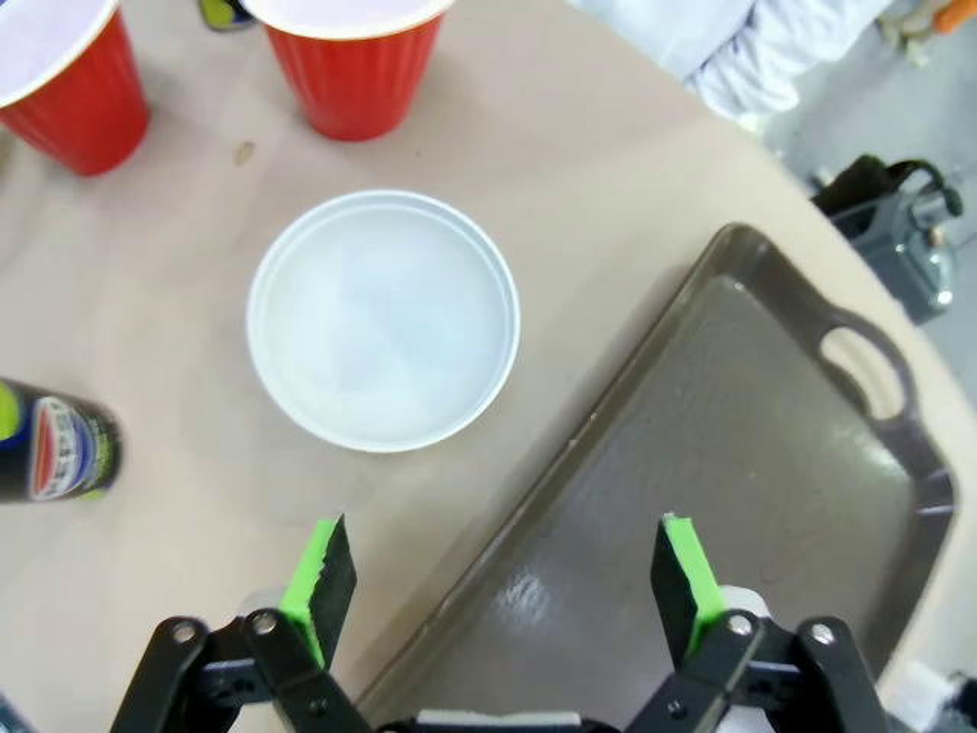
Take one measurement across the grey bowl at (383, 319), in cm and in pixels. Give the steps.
Real size ≈ 11.5 cm
Edge pixels: (246, 321), (519, 321)
Size in the image = 519 − 246 = 273 px
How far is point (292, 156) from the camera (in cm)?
27.5
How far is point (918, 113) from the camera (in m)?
1.656
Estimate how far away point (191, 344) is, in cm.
25.1
